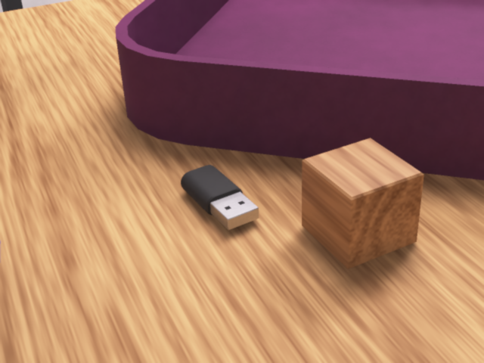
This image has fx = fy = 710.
Along the camera's viewing axis, the cube at <361, 201> is 8.0 in out.
The estimated distance from the plug at <219, 197> to the cube at <361, 201> is 2.2 in.
In camera coordinates, the plug at <219, 197> has a depth of 9.4 in.
Going straight from the point at <321, 116> to the point at <138, 64> covers 2.9 in.
